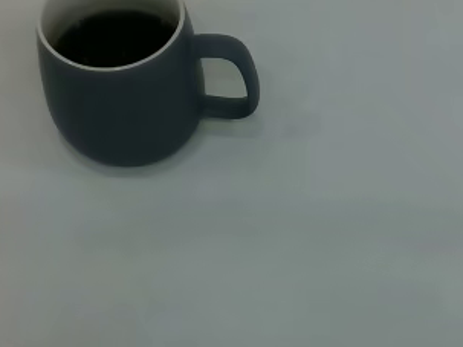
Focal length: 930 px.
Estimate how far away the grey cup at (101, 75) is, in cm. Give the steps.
Actual span ≈ 9.8 cm
Opposite edges: (47, 103), (191, 30)
Span in pixels = sqrt((191 - 47)^2 + (103 - 30)^2) = 161 px
Depth = focal length * actual span / span in pixels = 930 * 9.8 / 161 = 56.6 cm
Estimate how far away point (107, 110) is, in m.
0.530
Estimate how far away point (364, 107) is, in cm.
60.2
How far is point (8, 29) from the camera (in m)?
0.627
